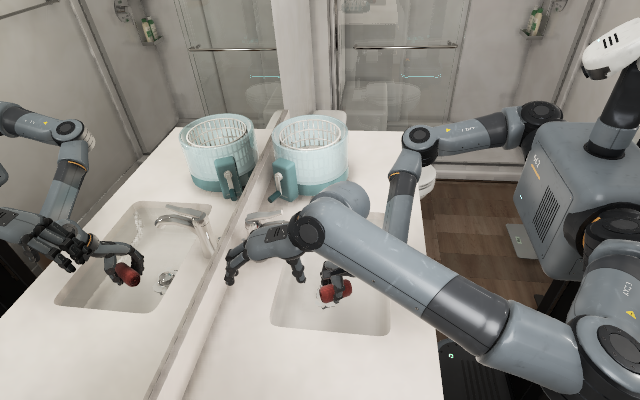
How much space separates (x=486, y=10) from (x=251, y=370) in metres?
3.014

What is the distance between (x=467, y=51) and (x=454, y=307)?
10.093 ft

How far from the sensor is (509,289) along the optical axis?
2007 mm

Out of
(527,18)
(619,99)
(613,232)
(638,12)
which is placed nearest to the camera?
(613,232)

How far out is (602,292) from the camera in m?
0.454

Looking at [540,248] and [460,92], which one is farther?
[460,92]

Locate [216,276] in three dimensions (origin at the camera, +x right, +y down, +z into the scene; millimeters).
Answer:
(-264, 195, 925)

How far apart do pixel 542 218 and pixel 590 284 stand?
0.328 metres

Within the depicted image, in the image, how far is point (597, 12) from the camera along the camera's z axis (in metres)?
2.009

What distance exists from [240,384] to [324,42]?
198.2 cm

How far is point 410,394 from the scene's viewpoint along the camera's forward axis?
2.492 ft

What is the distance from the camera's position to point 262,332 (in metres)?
0.889

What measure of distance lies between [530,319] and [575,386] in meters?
0.076

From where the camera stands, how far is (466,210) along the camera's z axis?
99.52 inches

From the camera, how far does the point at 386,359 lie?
82.0cm

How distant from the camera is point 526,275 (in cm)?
207.4

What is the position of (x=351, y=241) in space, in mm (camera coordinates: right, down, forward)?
(37, 48, 422)

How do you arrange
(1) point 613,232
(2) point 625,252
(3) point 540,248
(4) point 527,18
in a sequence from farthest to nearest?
(4) point 527,18, (3) point 540,248, (1) point 613,232, (2) point 625,252

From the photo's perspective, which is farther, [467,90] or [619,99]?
[467,90]

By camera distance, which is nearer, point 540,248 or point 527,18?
point 540,248

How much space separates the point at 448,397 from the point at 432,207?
1.429 meters

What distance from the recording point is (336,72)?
2.478 m

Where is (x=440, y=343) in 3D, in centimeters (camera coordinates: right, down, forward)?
(50.7, 60.4, 152.6)
